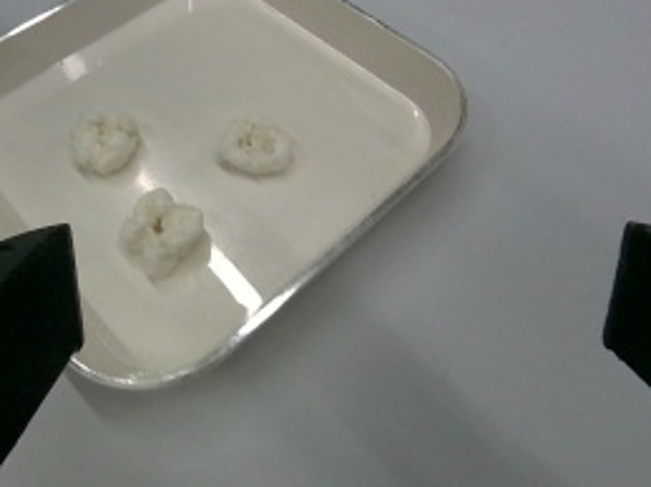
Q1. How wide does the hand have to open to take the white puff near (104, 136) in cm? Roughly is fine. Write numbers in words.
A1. Two centimetres.

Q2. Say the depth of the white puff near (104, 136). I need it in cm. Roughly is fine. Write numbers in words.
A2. Eighteen centimetres.

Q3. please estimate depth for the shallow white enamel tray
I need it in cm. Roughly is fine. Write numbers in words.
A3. Twenty-two centimetres.

